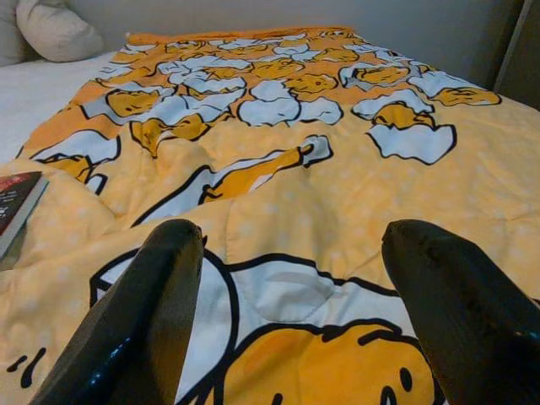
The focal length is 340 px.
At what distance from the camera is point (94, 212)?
12.59 inches

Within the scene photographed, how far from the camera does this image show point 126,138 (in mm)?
486

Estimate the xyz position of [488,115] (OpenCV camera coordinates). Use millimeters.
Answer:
(304, -119, 478)

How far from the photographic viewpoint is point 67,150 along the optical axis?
0.475 meters

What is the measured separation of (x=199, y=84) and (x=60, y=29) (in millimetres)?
591

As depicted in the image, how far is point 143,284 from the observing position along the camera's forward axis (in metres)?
0.066

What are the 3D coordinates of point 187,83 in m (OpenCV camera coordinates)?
(-0.174, -0.246, 0.723)

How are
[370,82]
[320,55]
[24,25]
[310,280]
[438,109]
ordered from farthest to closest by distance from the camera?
1. [24,25]
2. [320,55]
3. [370,82]
4. [438,109]
5. [310,280]

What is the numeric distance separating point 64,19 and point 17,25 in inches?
5.59

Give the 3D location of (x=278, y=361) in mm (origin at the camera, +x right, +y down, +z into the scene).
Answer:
(5, 100, 212)

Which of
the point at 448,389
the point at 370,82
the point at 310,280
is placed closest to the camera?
the point at 448,389

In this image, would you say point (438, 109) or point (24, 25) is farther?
point (24, 25)

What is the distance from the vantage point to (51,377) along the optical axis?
0.181 feet

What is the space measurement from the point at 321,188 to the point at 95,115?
428mm

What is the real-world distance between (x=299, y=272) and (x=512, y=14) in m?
1.363

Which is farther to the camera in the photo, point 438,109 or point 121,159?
point 438,109

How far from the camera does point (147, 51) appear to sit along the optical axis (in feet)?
3.344

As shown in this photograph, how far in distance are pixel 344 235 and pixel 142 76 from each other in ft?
2.263

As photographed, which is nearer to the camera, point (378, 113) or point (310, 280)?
point (310, 280)

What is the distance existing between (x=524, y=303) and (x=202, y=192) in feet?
1.031

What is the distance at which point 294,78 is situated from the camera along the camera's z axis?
72.2 cm

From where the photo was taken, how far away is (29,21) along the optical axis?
0.990m

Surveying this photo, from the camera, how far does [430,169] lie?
0.375 m
